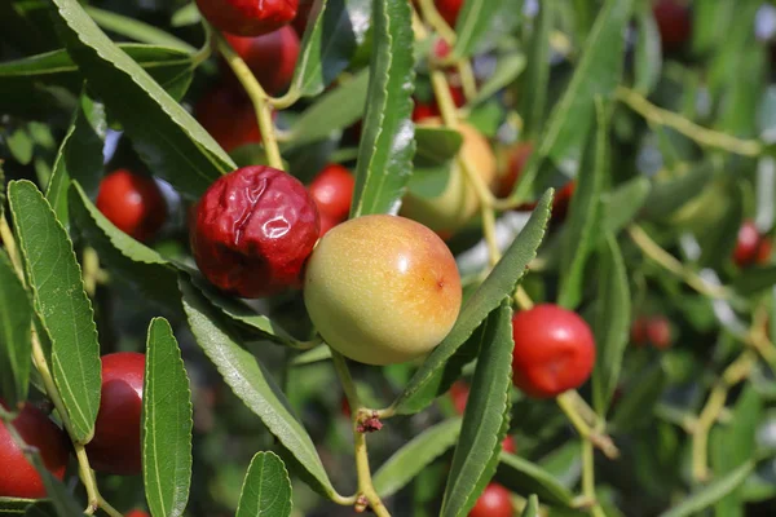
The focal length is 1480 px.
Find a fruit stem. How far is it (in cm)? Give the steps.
Position in the image: (687, 126)
Opposite edges: (614, 93), (759, 154)
Span in pixels = sqrt((759 - 614)**2 + (154 - 93)**2) = 157 px
Physical span ~ 4.3 cm
Distance from the camera = focal length * physical span / span in pixels = 1480 * 4.3 / 157 = 40.5 cm
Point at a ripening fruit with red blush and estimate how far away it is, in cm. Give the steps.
Position in the image: (255, 232)
Opposite edges: (224, 291), (285, 172)
Span in pixels = sqrt((285 - 224)**2 + (291 - 172)**2) = 134 px
Physical span ~ 2.2 cm
Distance from the camera = focal length * physical span / span in pixels = 1480 * 2.2 / 134 = 24.3 cm
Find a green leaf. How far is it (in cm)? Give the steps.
Position in the image: (60, 304)
Opposite edges: (23, 180), (91, 438)
Span in pixels = sqrt((91 - 23)**2 + (438 - 180)**2) = 267 px
Physical span ~ 4.2 cm
Distance from the camera = focal length * physical span / span in pixels = 1480 * 4.2 / 267 = 23.3 cm
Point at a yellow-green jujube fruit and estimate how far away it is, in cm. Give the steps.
Position in the image: (382, 288)
Opposite edges: (305, 273), (459, 305)
Span in pixels = sqrt((459 - 305)**2 + (305 - 273)**2) = 157 px
Physical span ~ 2.6 cm
Distance from the camera = focal length * physical span / span in pixels = 1480 * 2.6 / 157 = 24.5 cm
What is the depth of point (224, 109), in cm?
30.1
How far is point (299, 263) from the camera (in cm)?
25.0
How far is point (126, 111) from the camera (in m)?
0.26
